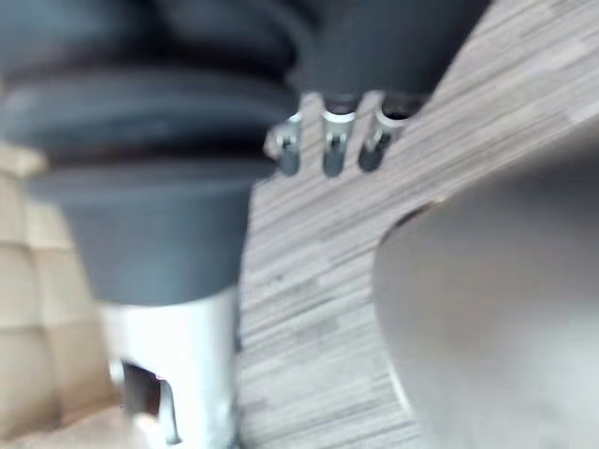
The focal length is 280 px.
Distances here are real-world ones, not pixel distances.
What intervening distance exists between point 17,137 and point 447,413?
0.402ft

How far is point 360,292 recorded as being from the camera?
0.54 meters

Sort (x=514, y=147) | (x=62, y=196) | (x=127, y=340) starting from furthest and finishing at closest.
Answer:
(x=514, y=147) > (x=127, y=340) > (x=62, y=196)

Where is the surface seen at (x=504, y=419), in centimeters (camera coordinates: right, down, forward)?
(5.0, 4.3, 6.5)

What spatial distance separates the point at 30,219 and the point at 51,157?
0.84m

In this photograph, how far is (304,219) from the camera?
60.5cm

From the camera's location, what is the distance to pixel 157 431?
0.09 metres

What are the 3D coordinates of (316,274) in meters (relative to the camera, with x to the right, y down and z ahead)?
(0.051, 0.080, 0.573)

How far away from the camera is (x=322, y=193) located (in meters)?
0.60

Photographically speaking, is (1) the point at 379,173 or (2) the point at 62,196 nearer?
(2) the point at 62,196

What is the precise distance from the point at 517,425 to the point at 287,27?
94 mm

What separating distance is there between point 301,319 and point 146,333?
20.25 inches

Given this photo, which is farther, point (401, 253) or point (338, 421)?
point (338, 421)

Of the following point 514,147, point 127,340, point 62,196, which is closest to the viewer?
point 62,196

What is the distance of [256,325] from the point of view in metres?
0.60

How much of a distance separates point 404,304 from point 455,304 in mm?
19

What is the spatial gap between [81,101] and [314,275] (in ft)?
1.81

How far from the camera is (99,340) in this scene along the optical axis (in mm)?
677

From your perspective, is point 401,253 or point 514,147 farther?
point 514,147

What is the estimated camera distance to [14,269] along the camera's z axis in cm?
58.6

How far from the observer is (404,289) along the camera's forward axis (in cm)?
9.4

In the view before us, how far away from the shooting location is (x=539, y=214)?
0.06 m

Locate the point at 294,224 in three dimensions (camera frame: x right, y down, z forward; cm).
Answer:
(0.5, -2.4, 61.1)
